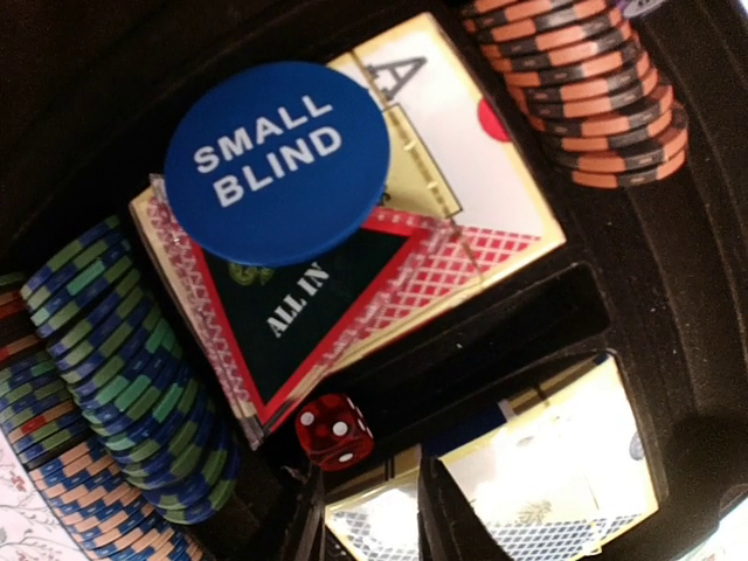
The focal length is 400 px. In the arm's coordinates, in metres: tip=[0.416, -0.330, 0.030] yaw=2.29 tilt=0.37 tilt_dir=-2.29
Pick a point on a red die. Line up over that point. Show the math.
Red die: at (336, 438)
Where the gripper would land: (373, 466)
Error right in the picture ~ -0.009 m
Error up in the picture ~ 0.011 m
Picture right, in the arm's axes = (cos(yaw), sin(yaw)) = (cos(2.29), sin(2.29)) = (-0.659, 0.752)
Picture up, in the arm's axes = (-sin(yaw), cos(yaw)) = (-0.752, -0.659)
Move = error right * picture right + error up * picture up = -0.009 * (-0.659, 0.752) + 0.011 * (-0.752, -0.659) = (-0.002, -0.014) m
Target = tip + move = (0.416, -0.330) + (-0.002, -0.014) = (0.414, -0.344) m
Length of the move = sqrt((-0.002)**2 + (-0.014)**2) = 0.014 m
Lined up to begin with (within 0.02 m)? 0.014 < 0.02, so yes
